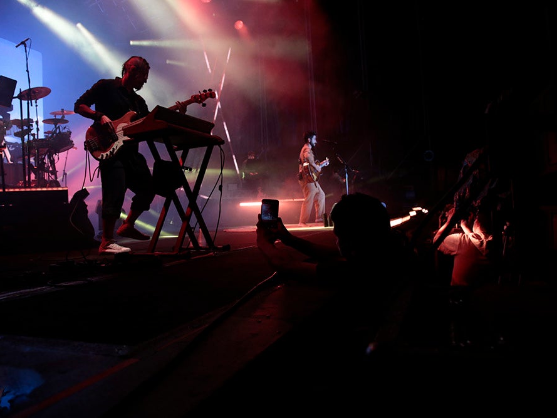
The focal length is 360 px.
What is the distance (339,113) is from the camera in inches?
354

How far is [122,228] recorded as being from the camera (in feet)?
10.4

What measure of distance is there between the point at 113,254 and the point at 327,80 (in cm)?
767

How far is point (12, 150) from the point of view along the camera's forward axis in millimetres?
9593

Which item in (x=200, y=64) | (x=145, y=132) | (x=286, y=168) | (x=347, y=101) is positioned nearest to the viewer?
(x=145, y=132)

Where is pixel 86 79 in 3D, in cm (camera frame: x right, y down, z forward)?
(-674, -454, 1245)

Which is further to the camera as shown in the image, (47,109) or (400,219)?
(47,109)

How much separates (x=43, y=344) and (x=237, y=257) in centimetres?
180

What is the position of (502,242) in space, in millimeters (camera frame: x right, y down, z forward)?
(1649, 249, 2670)

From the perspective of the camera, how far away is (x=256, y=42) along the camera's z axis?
11.1 meters

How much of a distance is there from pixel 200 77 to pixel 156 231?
10763mm

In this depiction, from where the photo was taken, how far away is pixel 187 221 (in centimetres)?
303

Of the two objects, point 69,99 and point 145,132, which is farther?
point 69,99

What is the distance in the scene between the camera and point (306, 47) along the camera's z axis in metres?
9.70

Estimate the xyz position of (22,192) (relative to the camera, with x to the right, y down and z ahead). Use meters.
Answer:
(-2.97, -0.19, 4.08)

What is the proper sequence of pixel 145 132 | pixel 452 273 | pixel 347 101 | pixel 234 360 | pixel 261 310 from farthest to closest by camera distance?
1. pixel 347 101
2. pixel 452 273
3. pixel 145 132
4. pixel 261 310
5. pixel 234 360

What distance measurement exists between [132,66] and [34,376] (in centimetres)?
296

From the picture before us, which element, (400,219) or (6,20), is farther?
(6,20)

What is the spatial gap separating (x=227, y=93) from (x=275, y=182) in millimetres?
3898

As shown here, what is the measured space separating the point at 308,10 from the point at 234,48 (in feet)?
10.3

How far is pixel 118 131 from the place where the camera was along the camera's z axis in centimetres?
291

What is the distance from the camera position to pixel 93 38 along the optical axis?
39.6ft

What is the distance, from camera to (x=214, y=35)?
37.8 feet
